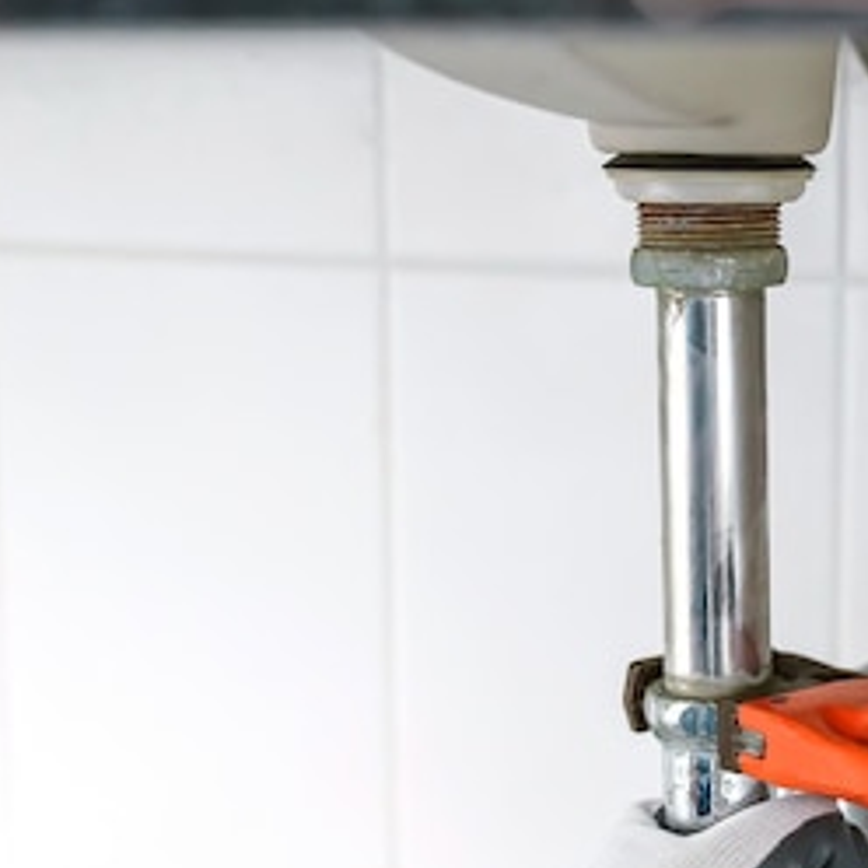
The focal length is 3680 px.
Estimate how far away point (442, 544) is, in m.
1.480
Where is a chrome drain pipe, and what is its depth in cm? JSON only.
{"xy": [729, 565], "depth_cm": 118.0}
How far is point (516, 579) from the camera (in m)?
1.469
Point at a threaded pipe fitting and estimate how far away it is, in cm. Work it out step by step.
Location: (708, 225)
Edge pixels: (638, 225), (778, 225)
Span in pixels = 778 − 638 = 140 px
Actual span ≈ 4.3 cm
Depth = focal length × actual span / span in pixels = 3680 × 4.3 / 140 = 113.0 cm
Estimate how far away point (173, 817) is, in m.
1.585
